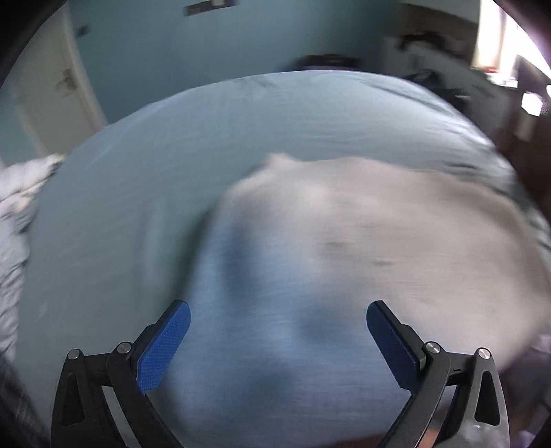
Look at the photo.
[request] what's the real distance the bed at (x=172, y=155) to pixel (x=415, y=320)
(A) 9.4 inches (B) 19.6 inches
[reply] B
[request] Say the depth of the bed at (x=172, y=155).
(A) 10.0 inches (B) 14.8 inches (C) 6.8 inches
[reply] B
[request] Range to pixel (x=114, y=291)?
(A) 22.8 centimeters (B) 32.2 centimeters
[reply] A
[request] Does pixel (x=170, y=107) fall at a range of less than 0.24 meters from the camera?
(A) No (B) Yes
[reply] A
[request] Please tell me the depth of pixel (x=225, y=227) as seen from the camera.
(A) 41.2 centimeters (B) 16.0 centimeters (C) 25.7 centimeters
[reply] C
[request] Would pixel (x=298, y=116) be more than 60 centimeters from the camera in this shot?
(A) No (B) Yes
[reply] A
